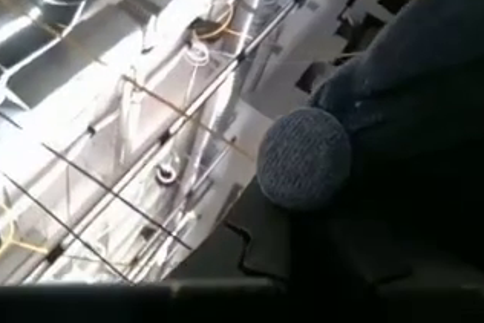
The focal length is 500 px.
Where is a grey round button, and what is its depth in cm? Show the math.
Pixel: (304, 159)
Opposite edges: (304, 107), (304, 210)
Size in the image = 210 - 107 = 103 px
True size ≈ 1.8 cm
Distance from the camera = focal length · true size / size in the image = 500 · 1.8 / 103 = 8.7 cm
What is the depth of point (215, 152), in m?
5.11
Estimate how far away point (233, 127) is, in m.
5.45
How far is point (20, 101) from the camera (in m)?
2.59
